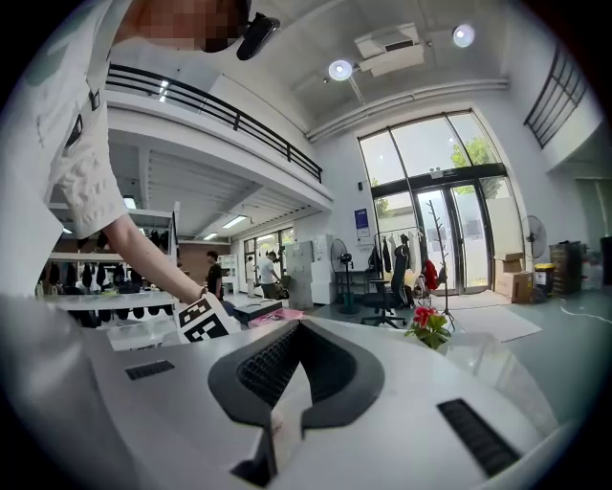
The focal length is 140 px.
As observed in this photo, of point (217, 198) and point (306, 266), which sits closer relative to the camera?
point (217, 198)

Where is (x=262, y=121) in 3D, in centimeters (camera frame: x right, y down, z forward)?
(-87.4, -288.2, 252.5)

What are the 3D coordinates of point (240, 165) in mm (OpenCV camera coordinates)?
(-844, -1178, 1738)

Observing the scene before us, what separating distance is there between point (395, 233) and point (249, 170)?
3.194 metres

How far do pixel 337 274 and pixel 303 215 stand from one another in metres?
1.999

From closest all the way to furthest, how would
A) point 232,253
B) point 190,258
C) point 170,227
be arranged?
point 170,227, point 190,258, point 232,253

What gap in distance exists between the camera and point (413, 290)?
2393 millimetres

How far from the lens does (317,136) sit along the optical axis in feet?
12.097

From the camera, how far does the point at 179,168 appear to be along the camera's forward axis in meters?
1.754

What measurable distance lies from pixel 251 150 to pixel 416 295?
151.10 inches

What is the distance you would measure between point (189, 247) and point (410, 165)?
7.538 m

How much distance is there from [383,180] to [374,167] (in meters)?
0.493

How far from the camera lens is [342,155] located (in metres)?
3.597

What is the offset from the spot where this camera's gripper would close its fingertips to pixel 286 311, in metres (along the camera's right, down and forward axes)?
(-0.078, 0.283, 0.653)

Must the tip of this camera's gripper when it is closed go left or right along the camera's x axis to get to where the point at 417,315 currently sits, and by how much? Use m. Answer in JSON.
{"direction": "right", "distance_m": 0.317}

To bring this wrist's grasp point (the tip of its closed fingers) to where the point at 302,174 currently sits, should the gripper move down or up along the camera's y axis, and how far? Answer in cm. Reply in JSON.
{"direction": "up", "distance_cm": 158.3}

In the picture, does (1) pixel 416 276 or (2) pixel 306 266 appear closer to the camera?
(1) pixel 416 276

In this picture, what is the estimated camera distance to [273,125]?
2.799 meters

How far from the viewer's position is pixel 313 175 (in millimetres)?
3692

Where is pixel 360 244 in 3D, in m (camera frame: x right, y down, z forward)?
(1.423, -0.142, 3.326)

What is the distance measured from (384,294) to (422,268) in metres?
1.775

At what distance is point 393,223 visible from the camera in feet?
10.106

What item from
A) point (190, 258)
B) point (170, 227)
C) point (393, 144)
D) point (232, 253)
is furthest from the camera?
point (232, 253)

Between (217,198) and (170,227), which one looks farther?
(217,198)

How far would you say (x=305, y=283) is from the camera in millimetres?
3719

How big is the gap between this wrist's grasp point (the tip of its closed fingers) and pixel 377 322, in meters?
2.216

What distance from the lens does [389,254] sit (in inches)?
109.73
